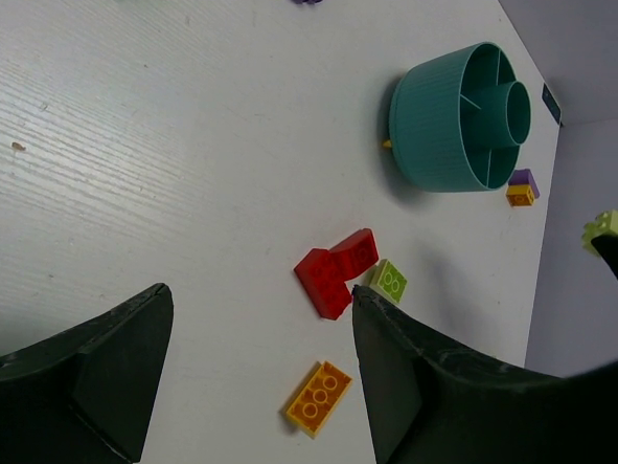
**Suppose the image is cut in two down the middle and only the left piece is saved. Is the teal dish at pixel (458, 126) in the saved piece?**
no

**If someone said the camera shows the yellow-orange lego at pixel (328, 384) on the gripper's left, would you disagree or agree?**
disagree

